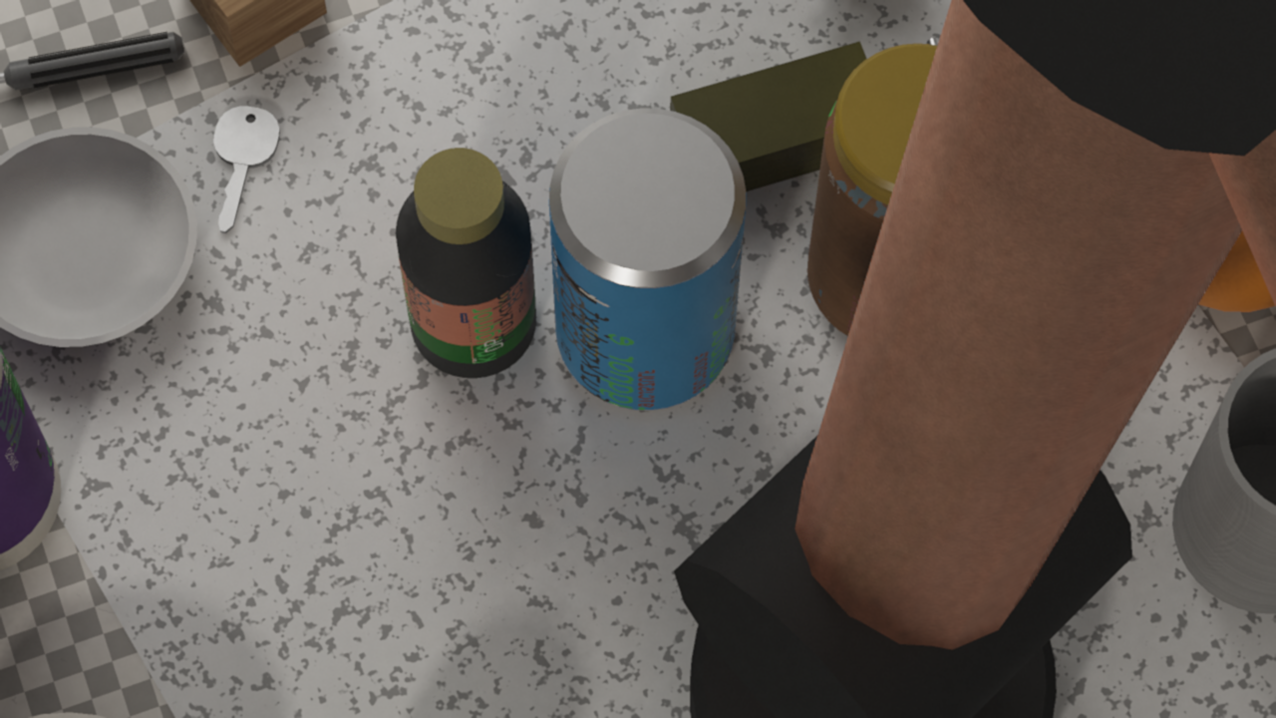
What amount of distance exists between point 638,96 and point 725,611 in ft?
0.995

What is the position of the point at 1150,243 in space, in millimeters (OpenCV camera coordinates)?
(101, -23, 620)

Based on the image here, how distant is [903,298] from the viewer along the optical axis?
707mm

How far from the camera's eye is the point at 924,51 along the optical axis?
3.455ft

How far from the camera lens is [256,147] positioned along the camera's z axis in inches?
46.61

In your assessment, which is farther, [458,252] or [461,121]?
[461,121]

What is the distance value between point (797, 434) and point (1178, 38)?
66.2 cm

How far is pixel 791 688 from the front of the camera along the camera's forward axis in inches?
37.61

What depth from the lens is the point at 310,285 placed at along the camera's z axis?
1166 millimetres

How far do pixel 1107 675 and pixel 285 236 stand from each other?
343 mm

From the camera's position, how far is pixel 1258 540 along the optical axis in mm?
1059

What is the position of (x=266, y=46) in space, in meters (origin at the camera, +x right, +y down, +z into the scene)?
(-0.142, -0.120, 1.200)

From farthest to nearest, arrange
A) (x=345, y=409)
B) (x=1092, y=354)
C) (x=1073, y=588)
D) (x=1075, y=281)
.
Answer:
(x=345, y=409), (x=1073, y=588), (x=1092, y=354), (x=1075, y=281)

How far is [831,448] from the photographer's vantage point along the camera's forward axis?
0.837 m

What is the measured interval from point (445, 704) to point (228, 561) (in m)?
0.095

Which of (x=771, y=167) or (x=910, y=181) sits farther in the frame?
(x=771, y=167)

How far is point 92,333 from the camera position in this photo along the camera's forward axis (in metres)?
1.146

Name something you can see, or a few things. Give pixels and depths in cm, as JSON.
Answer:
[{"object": "bottle", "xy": [467, 265], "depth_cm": 107.0}, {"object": "key", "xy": [243, 152], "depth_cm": 118.3}]
